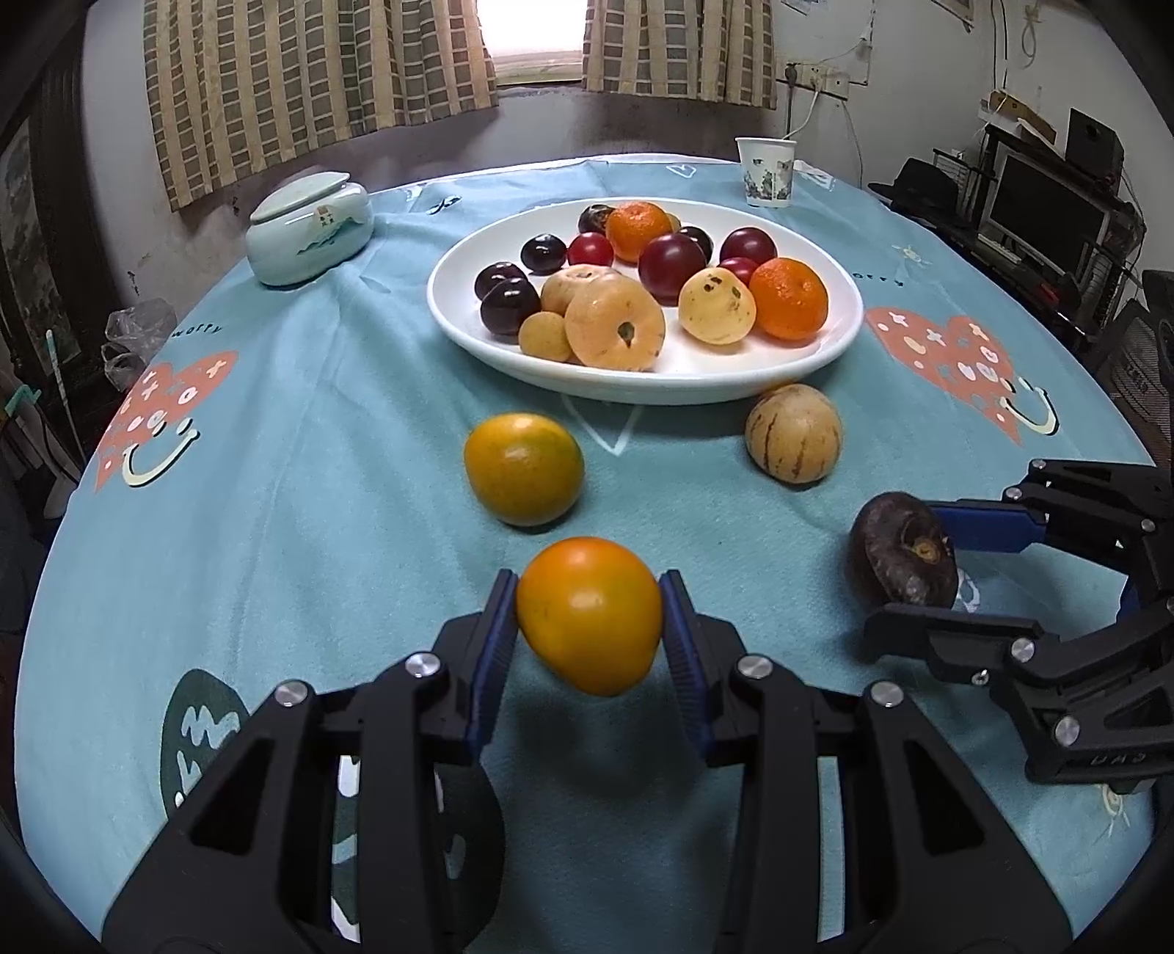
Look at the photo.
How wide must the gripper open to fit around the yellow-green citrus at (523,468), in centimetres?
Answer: Approximately 3.9 cm.
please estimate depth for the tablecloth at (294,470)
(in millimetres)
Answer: Maybe 177 mm.
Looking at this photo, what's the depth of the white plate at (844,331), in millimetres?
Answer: 187 mm or so.
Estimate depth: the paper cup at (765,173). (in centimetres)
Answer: The depth is 39.4 cm.
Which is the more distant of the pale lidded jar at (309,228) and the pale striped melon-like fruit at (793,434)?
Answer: That would be the pale lidded jar.
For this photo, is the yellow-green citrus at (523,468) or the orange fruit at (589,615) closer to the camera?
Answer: Going with the orange fruit.
